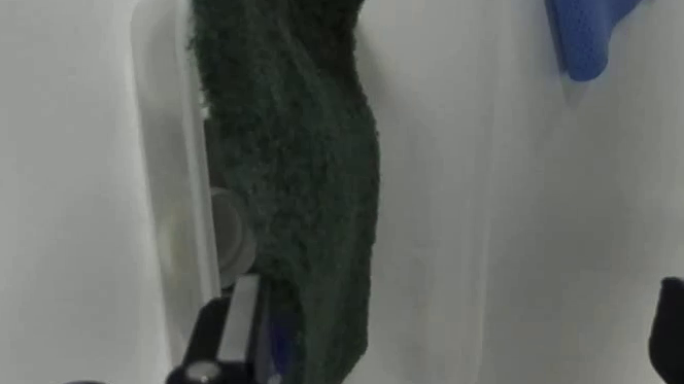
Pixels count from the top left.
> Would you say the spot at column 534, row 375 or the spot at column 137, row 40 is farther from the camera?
The spot at column 534, row 375
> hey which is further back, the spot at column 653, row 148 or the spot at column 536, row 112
The spot at column 653, row 148
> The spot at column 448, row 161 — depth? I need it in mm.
318 mm
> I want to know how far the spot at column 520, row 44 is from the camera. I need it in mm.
336 mm
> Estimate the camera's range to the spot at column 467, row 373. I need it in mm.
363 mm
